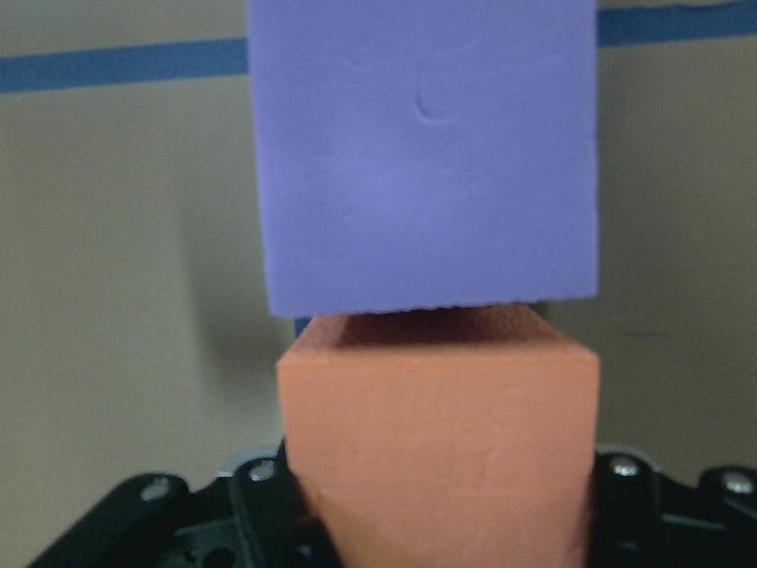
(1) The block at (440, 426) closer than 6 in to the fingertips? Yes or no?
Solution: Yes.
